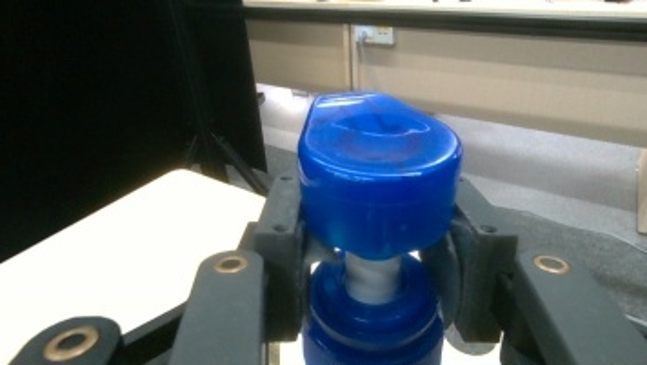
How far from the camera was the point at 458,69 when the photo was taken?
1.42 meters

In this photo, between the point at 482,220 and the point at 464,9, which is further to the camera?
the point at 464,9

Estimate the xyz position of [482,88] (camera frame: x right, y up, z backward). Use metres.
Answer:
(0.573, 0.341, -1.402)

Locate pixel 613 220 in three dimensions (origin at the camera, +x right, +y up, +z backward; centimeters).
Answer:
(105.1, -13.8, -140.7)

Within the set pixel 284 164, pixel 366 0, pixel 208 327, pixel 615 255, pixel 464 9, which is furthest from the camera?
pixel 284 164

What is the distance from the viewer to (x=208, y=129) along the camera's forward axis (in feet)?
5.09

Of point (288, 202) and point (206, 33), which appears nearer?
point (288, 202)

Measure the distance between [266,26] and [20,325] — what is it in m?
1.67

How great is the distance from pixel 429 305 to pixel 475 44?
4.729 feet

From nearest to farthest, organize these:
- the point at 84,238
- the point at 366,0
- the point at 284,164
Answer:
the point at 84,238
the point at 366,0
the point at 284,164

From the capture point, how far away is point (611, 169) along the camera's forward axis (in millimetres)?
1673

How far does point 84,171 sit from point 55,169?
3.44 inches

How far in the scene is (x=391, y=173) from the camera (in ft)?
0.24

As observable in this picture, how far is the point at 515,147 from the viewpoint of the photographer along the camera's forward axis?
1.90 meters

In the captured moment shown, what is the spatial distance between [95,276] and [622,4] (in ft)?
4.83

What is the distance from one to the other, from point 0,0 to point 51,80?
22.0cm

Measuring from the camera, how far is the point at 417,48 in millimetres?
1470

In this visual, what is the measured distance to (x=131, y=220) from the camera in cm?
58.0

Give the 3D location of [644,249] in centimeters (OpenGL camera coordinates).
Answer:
(106.1, -22.2, -128.4)

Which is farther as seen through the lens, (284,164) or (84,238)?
(284,164)

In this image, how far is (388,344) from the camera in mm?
85

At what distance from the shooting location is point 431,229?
0.259 ft

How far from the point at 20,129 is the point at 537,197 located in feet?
5.81
